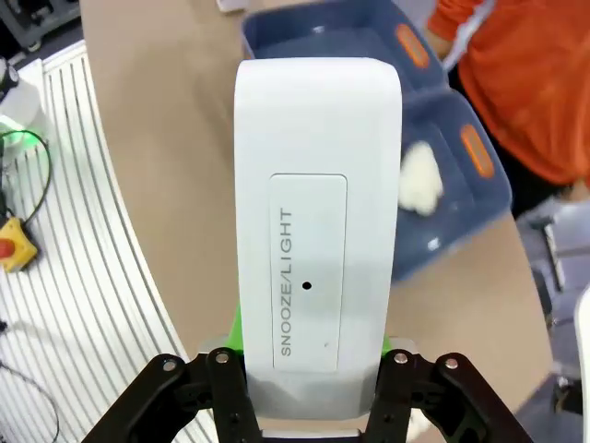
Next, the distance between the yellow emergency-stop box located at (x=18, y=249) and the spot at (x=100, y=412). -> They're about 34 cm apart.
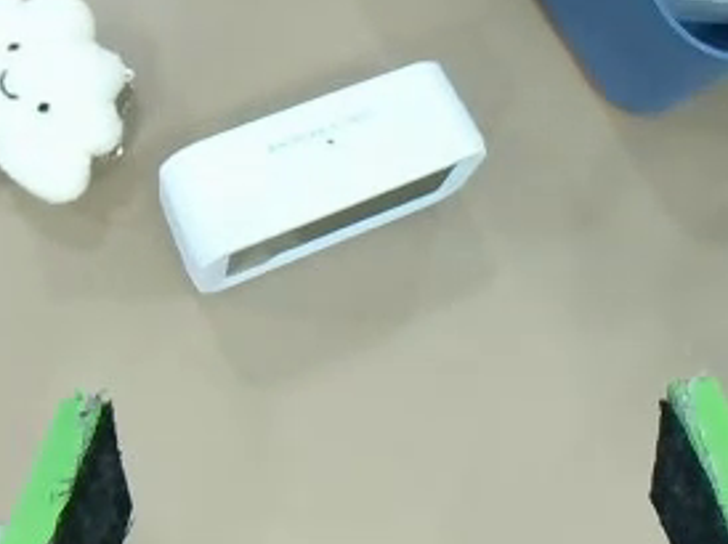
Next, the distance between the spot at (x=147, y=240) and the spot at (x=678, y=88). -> They're about 27 cm apart.
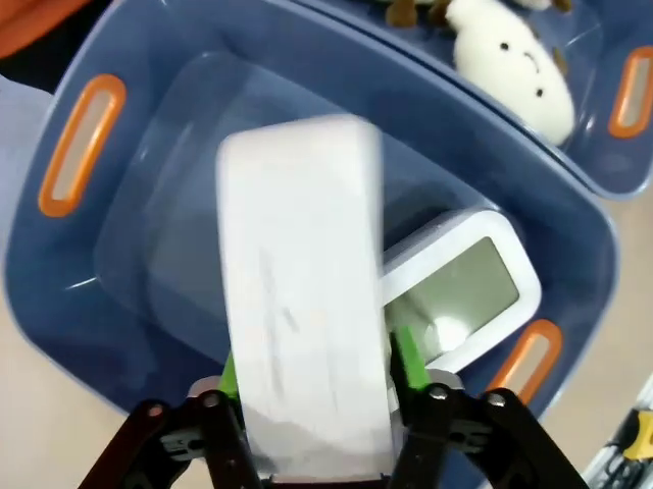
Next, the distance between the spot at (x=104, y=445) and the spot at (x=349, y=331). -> They're about 29 cm apart.
